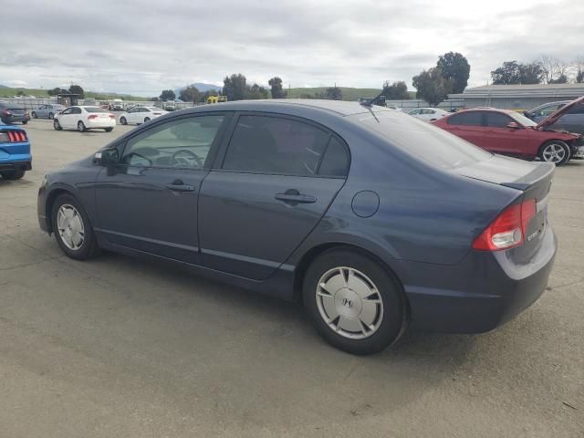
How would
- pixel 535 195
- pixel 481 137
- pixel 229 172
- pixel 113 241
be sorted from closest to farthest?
pixel 535 195 < pixel 229 172 < pixel 113 241 < pixel 481 137

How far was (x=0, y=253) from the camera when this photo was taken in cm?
502

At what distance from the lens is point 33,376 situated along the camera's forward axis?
2.81 metres

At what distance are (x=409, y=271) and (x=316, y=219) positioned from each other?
2.21 ft

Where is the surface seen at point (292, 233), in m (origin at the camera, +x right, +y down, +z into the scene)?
(0.00, 0.09, 3.16)

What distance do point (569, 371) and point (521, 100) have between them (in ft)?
182

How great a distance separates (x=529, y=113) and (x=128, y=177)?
740 inches

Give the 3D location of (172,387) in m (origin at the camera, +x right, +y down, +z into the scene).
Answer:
(-0.69, 0.97, 2.72)

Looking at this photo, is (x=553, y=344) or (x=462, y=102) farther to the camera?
(x=462, y=102)

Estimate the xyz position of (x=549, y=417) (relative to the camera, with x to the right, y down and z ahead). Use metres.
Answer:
(1.33, 1.02, 2.44)

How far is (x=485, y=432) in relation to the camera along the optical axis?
2348 mm

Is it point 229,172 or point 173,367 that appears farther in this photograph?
point 229,172

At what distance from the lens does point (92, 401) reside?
2.58 meters

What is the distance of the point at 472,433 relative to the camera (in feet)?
7.66

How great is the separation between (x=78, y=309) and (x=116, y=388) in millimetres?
1219

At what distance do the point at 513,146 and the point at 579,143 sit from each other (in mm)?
1780

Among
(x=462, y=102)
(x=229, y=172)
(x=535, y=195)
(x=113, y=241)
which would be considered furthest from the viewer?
(x=462, y=102)

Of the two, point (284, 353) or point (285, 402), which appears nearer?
point (285, 402)

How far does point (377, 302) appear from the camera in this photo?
2.89 meters

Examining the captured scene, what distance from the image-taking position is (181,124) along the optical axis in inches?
157

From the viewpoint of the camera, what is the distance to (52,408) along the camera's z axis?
99.3 inches

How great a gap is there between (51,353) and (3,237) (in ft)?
10.5

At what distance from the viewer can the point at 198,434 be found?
2.34 m
